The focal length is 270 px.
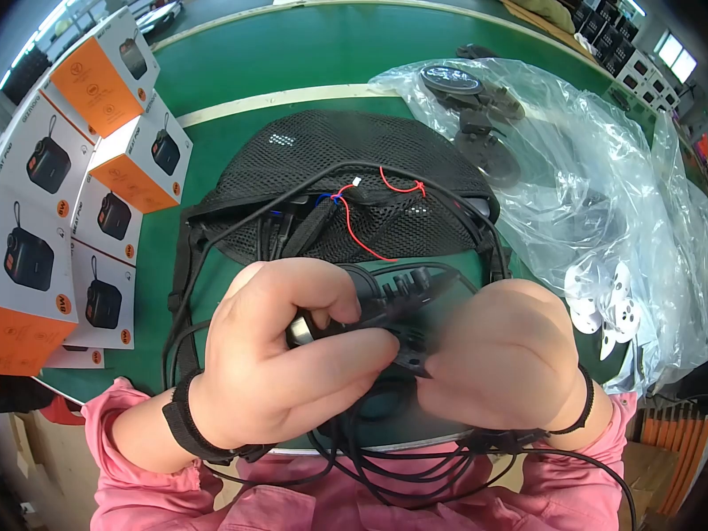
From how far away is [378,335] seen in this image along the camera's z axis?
9.9cm

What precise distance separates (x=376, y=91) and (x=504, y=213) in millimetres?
226

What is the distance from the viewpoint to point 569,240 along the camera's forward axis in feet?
0.77

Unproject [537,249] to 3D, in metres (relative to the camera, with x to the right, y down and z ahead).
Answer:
(0.193, -0.018, 0.239)

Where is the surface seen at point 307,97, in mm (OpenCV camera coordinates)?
(-60, -223, 307)

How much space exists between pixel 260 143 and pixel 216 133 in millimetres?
148

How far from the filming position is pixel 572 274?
0.797 ft

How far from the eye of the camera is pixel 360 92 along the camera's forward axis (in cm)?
31.0

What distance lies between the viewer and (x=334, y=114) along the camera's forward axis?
23.8 centimetres

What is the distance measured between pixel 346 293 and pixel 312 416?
0.195 feet

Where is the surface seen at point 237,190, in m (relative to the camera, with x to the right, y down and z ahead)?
(-0.094, -0.061, 0.200)

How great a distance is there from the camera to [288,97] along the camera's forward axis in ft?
1.00

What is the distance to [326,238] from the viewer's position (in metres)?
0.23

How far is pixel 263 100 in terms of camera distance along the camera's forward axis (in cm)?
30.8

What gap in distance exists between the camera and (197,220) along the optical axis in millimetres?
242
